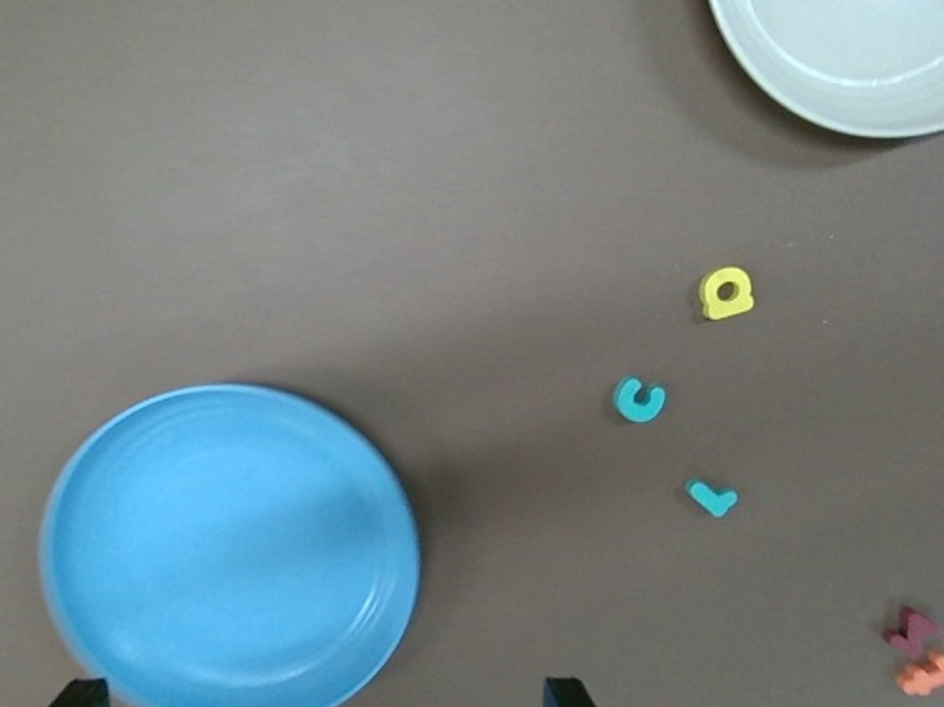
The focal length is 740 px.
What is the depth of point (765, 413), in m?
0.40
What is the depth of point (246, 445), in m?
0.40
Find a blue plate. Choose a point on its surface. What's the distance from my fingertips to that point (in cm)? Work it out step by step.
Where the fingertips would meet: pixel (328, 693), depth ≈ 16.4 cm
Blue plate: pixel (231, 545), depth ≈ 40.8 cm
Ahead = object depth - fingertip depth = 40.8 - 16.4 = 24.4 cm
Right of the fingertips ≈ -6.9 cm
Down from the fingertips ≈ 0.9 cm
Total distance = sqrt(ahead^2 + right^2 + down^2) = sqrt(24.4^2 + (-6.9)^2 + 0.9^2) = 25.4 cm
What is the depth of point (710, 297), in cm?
38.4
